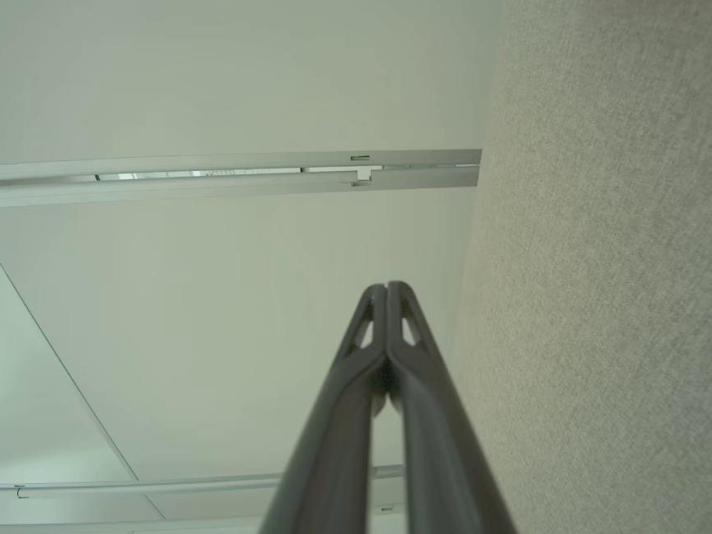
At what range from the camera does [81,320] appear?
0.857 m

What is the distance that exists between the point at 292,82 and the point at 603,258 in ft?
1.910

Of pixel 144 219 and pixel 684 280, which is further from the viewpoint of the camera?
pixel 144 219

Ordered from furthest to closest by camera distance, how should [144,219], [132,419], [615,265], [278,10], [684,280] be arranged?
[132,419] > [144,219] > [278,10] > [615,265] > [684,280]

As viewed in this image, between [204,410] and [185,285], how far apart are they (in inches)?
14.51

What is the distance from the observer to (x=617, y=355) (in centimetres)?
19.1

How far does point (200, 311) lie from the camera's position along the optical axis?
2.838 ft

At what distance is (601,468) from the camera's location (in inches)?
8.27

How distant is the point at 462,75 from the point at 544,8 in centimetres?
42.9

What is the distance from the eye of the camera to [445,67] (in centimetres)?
64.6

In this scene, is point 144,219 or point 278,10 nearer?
point 278,10

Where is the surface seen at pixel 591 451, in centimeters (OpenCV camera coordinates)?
(13.1, 10.3, 21.8)

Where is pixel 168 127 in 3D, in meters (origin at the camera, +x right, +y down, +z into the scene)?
(-0.308, -0.230, 0.676)

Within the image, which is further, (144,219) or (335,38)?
(144,219)

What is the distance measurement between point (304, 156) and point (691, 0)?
0.616m

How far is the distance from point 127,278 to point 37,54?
402mm

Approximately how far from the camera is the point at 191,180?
27.97 inches

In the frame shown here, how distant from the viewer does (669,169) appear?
0.504 feet

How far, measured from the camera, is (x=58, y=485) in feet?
3.647

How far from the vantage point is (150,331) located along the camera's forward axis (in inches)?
34.96

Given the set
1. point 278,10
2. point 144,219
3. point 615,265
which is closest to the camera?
point 615,265

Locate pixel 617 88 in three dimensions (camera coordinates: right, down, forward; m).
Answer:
(0.123, -0.084, 0.182)

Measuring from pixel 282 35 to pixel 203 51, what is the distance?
0.123 m
